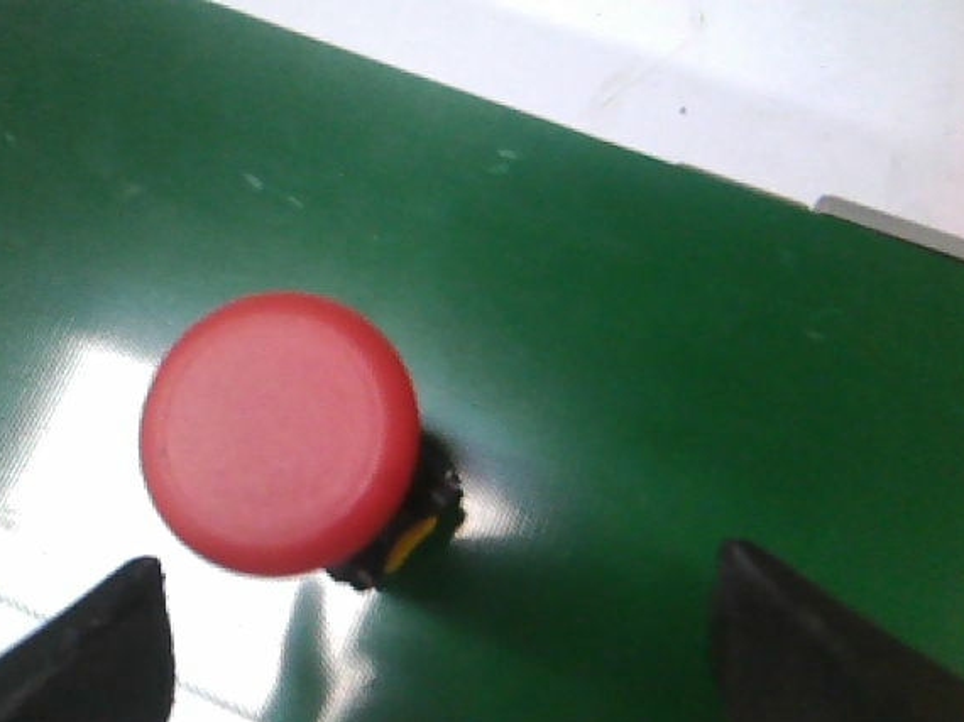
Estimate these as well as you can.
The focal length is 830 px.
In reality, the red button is 4 centimetres wide.
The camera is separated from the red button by 11 centimetres.
